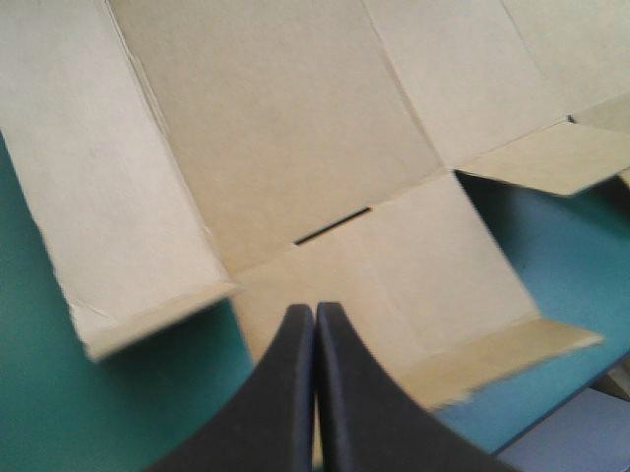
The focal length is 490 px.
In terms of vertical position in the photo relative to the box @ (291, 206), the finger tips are further down.
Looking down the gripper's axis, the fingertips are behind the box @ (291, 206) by 243mm.
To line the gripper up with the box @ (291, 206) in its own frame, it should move 14mm to the left and 54mm down.
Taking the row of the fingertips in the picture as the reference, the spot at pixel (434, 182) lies above it.
